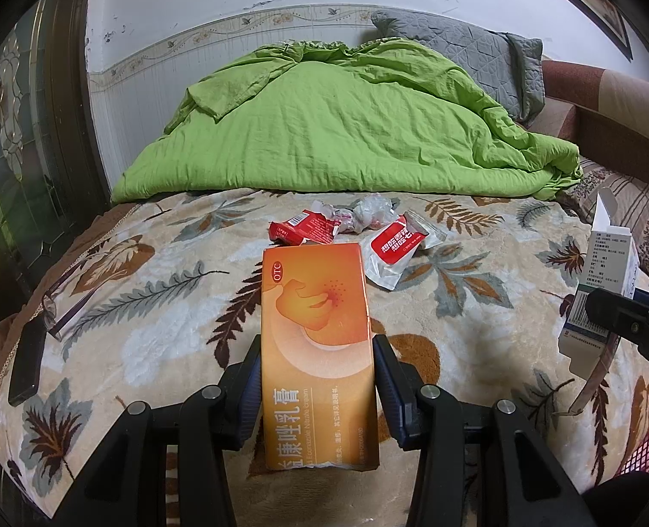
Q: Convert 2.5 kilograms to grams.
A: 2,500 grams
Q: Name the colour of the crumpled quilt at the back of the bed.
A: The quilt is bright green.
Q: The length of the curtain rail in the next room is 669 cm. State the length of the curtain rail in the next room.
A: The curtain rail in the next room is 669 cm long.
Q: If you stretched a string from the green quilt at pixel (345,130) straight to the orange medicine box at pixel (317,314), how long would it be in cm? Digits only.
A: 54.0
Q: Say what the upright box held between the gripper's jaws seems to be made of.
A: Thin cardboard
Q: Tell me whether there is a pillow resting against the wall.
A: Yes, there is.
